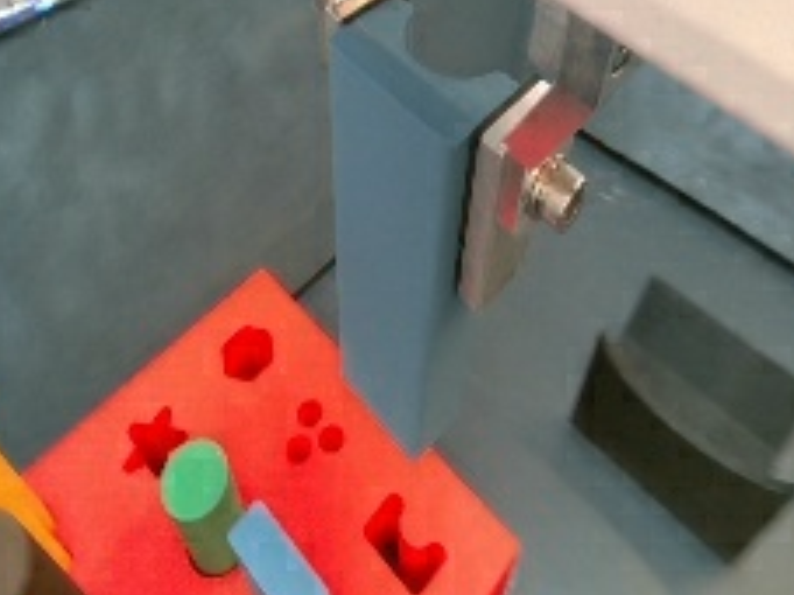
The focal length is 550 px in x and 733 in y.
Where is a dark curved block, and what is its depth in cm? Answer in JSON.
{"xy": [641, 407], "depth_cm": 33.8}
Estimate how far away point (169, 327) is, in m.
0.396
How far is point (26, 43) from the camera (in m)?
0.349
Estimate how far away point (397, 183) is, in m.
0.124
